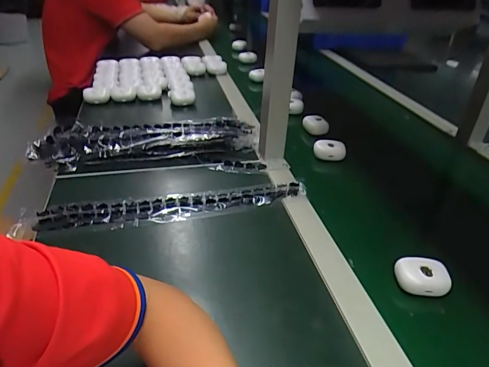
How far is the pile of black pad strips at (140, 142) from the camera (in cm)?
68.9
